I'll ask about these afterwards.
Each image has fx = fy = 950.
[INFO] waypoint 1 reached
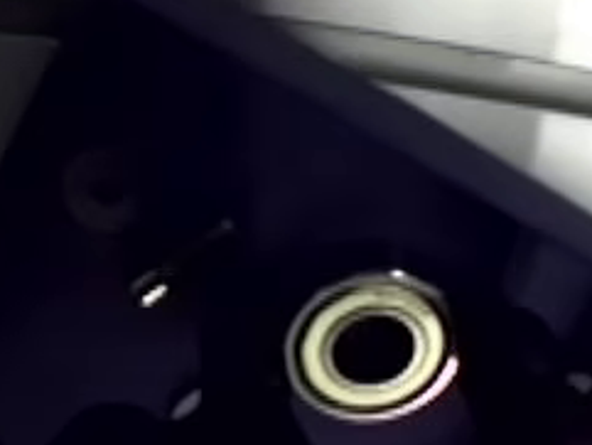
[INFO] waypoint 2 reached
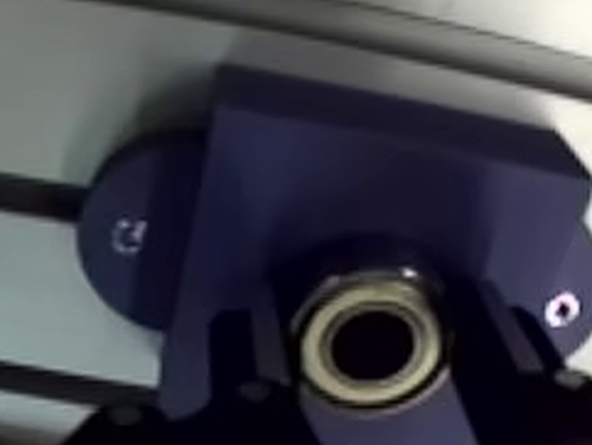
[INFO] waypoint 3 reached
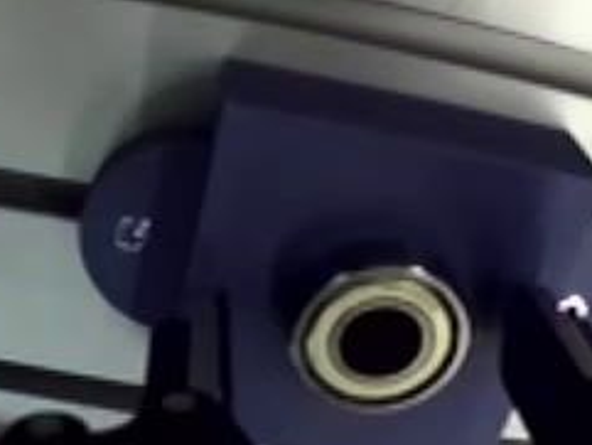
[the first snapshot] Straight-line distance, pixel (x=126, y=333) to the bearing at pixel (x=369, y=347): 0.048 m.
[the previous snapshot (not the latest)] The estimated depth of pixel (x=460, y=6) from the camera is 0.184 m.
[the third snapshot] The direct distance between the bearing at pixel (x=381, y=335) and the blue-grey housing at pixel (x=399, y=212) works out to 0.024 m.
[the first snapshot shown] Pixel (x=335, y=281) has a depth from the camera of 0.172 m.
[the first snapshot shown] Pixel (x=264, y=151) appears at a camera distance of 0.167 m.
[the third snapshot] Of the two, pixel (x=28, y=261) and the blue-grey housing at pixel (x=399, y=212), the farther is pixel (x=28, y=261).
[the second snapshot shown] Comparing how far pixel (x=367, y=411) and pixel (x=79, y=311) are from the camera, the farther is pixel (x=79, y=311).
